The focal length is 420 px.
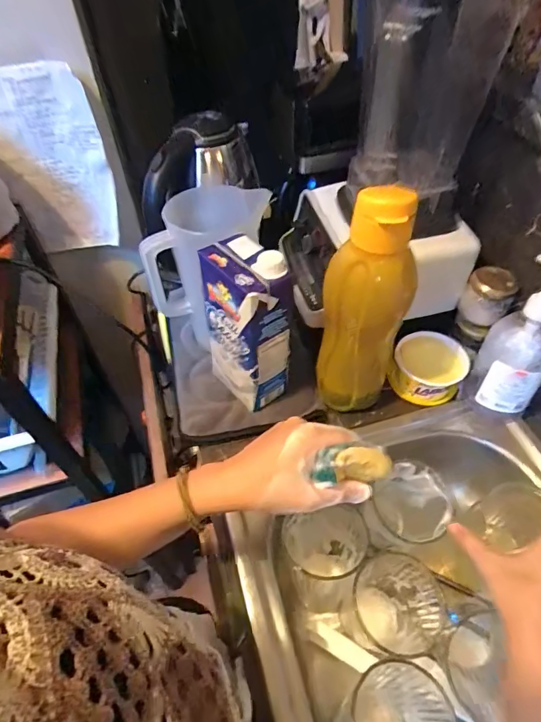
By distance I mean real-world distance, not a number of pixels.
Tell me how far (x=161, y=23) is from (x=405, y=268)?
35.2 centimetres

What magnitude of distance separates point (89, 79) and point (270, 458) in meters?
0.606

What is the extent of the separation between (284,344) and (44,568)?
0.322 meters

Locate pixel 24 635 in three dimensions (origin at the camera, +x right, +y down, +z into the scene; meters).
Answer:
(-0.103, 0.115, 0.178)

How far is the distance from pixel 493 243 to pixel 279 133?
14.42 inches

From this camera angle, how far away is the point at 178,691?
0.756ft

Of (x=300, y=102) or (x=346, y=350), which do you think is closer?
(x=346, y=350)

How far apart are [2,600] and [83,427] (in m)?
0.721

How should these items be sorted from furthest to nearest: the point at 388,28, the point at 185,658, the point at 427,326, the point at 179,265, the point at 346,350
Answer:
1. the point at 427,326
2. the point at 179,265
3. the point at 346,350
4. the point at 388,28
5. the point at 185,658

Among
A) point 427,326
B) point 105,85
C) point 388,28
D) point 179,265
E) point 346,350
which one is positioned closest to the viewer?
point 388,28

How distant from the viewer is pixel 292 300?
0.488 metres

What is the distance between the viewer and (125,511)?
35.2 cm

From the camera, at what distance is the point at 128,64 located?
580mm

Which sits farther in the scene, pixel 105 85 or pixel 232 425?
pixel 105 85

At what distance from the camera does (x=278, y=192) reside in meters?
0.673

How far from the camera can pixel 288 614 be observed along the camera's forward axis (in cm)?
50.3

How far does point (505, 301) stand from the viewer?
517 mm

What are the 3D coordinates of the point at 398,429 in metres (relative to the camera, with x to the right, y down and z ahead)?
(0.161, 0.086, 0.532)

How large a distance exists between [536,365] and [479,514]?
0.574 feet

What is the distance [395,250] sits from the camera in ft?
1.209

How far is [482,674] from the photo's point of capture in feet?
1.478

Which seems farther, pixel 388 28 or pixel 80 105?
pixel 80 105

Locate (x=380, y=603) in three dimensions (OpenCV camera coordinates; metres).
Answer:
(0.128, 0.283, 0.496)
